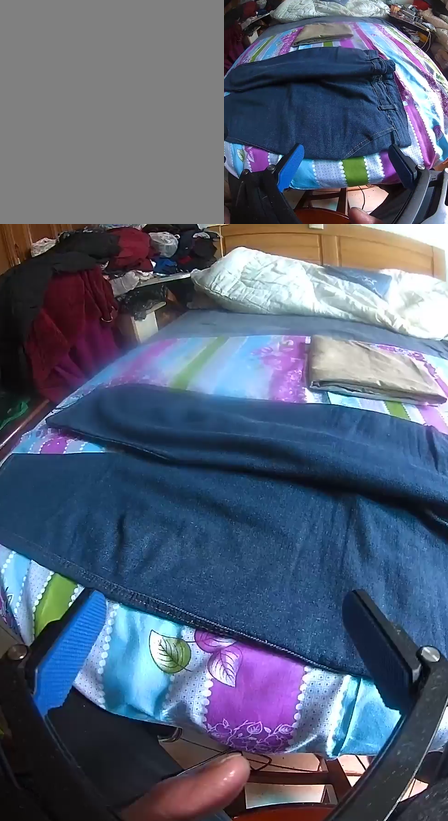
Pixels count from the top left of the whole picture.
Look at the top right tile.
Is the spot at column 272, row 91 farther from the camera than the spot at column 364, row 107, or is it the other way around? Return JSON. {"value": "spot at column 272, row 91"}
Kindly provide the distance between the spot at column 338, row 167 and the waistband near column 389, row 103. Give it in cm. Return JSON. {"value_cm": 20.2}
Need to know if the spot at column 414, row 139 is further from the camera than the waistband near column 389, row 103. Return JSON. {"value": false}
Guess how far the spot at column 338, row 167 is from the lens. Give it in cm. Return JSON. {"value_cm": 19.4}
How far is the spot at column 272, row 91 from the spot at column 315, row 129 (cm)? Return JSON. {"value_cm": 18.9}
If I drew a straight line from the spot at column 414, row 139 to the spot at column 364, row 107, how long would it be (cm)? Return JSON. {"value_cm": 15.1}
Are the camera and the spot at column 288, row 135 separated by more than 30 cm? Return JSON. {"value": false}
At what distance from the camera does the spot at column 315, row 129 appear (cm)? Return JSON. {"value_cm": 22.2}
